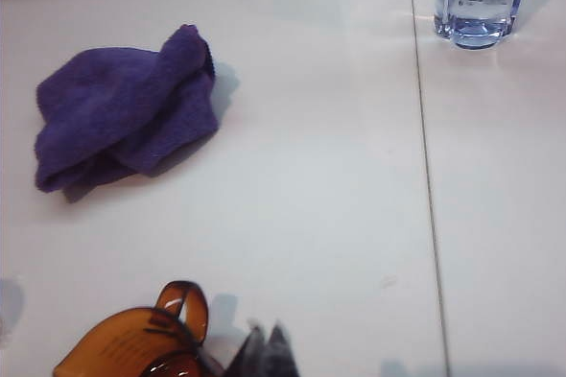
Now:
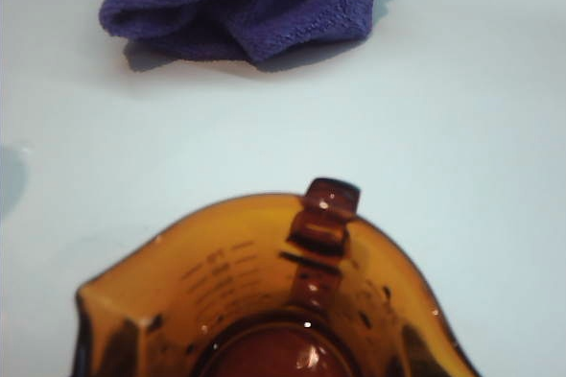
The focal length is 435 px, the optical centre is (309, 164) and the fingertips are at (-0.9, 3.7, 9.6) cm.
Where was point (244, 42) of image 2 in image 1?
[131, 166]
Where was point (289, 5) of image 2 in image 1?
[152, 134]
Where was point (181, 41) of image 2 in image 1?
[94, 175]
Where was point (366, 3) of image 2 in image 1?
[204, 113]
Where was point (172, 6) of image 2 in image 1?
[76, 163]
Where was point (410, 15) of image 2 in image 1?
[246, 100]
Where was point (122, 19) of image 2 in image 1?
[49, 182]
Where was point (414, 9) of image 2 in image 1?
[249, 93]
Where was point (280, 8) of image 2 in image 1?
[147, 137]
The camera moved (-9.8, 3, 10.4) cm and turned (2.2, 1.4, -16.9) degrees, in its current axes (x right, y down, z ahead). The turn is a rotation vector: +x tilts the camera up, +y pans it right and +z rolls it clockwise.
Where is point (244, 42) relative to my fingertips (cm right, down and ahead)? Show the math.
Same point in image 1: (131, 166)
Lens distortion: small
Corrected for the turn = (131, 166) rotated by (-2.2, -1.4, 16.9) degrees = (124, 129)
Shift in x = 124 - 244 = -120 px
Pixels from centre = 124 - 309 = -185 px
Depth = (focal length * move right - pixels from centre * move ahead) / shift = (435 * (-9.8) - (-185) * 10.4) / (-120) = (-4263 - (-1924)) / (-120) = -2339 / (-120) = 19.5 cm
Right of the camera = (x - centre x) * depth / focal length = (244 - 309) * 19.5 / 435 = -2.9 cm
Down from the camera = (y - centre y) * depth / focal length = (42 - 164) * 19.5 / 435 = -5.5 cm
Offset = (right, down, depth) - fingertips = (-2.9, -5.5, 19.5) - (-0.9, 3.7, 9.6) = (-2.0, -9.2, 9.9) cm
Would closing now pinch that exact spot? no
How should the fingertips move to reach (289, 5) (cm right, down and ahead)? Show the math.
Same point in image 1: (152, 134)
Lens distortion: small
Corrected for the turn = (152, 134) rotated by (-2.2, -1.4, 16.9) degrees = (154, 104)
Shift in x = 154 - 289 = -135 px
Pixels from centre = 154 - 309 = -155 px
Depth = (focal length * move right - pixels from centre * move ahead) / shift = (435 * (-9.8) - (-155) * 10.4) / (-135) = (-4263 - (-1612)) / (-135) = -2651 / (-135) = 19.6 cm
Right of the camera = (x - centre x) * depth / focal length = (289 - 309) * 19.6 / 435 = -0.9 cm
Down from the camera = (y - centre y) * depth / focal length = (5 - 164) * 19.6 / 435 = -7.2 cm
Offset = (right, down, depth) - fingertips = (-0.9, -7.2, 19.6) - (-0.9, 3.7, 9.6) = (0.0, -10.9, 10.0) cm
Would closing now pinch that exact spot? no
